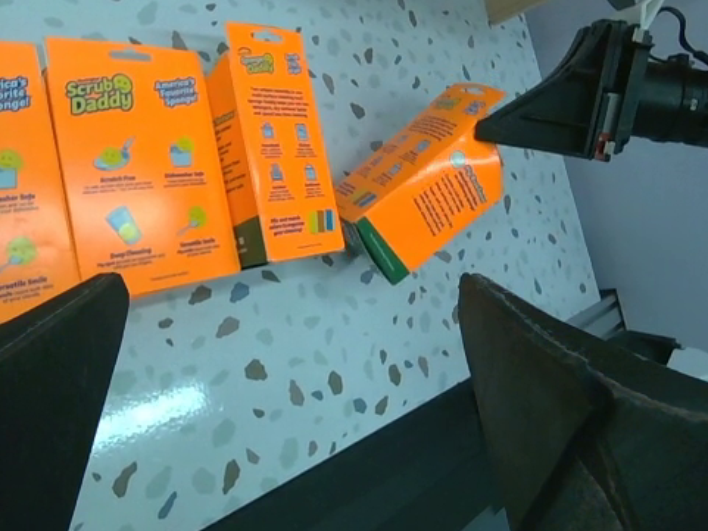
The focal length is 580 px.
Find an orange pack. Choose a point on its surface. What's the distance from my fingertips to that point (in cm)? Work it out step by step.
Where the fingertips would meet: at (289, 282), depth ≈ 14.8 cm
Orange pack: at (432, 178), depth ≈ 43.0 cm
Ahead = object depth - fingertip depth = 43.0 - 14.8 = 28.2 cm
Right of the fingertips ≈ 9.1 cm
Down from the fingertips ≈ -3.1 cm
Straight-line distance = √(ahead² + right² + down²) = √(28.2² + 9.1² + (-3.1)²) = 29.8 cm
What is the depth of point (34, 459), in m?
0.099
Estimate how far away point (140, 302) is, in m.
0.363
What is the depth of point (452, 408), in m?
0.536
